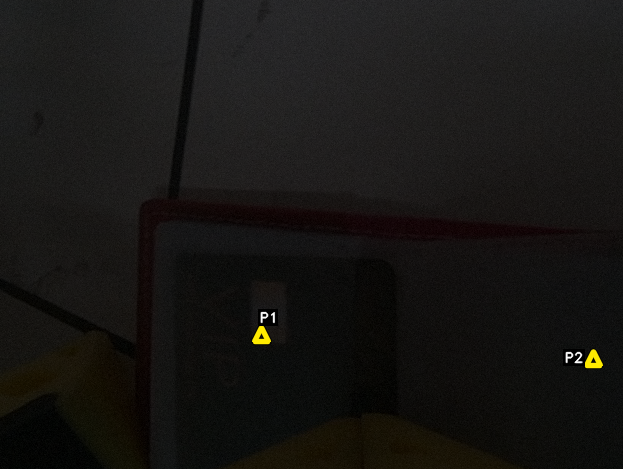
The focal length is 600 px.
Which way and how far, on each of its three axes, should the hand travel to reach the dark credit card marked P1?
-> Left: 1.9cm, up: 0.4cm, forward: 2.4cm.
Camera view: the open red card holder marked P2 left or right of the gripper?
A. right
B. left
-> A
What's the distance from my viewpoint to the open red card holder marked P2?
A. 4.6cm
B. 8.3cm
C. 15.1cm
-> B
